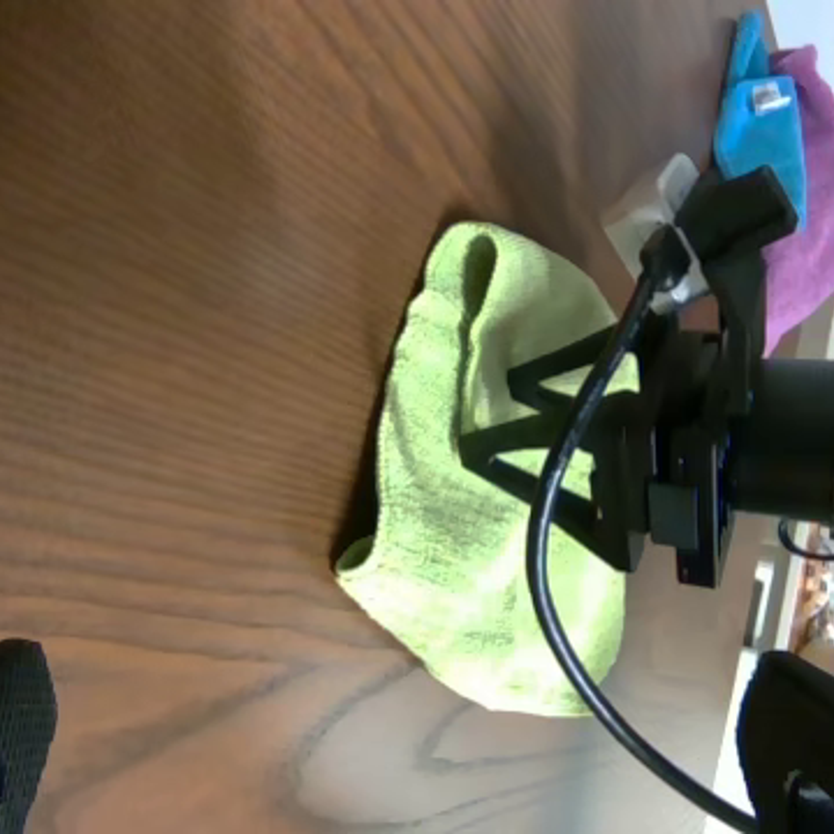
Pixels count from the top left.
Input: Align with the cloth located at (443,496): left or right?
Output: Right.
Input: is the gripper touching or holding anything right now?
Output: Its black fingers are at the yellow-green cloth and appear to be touching it.
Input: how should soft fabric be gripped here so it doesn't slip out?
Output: Pinch a raised fold between the fingertips and lift slowly.
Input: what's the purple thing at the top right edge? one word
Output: Cloth
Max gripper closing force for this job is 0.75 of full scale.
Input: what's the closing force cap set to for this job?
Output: It's capped at 0.75 of full scale.
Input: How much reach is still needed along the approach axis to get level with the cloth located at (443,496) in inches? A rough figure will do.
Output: 8 inches.
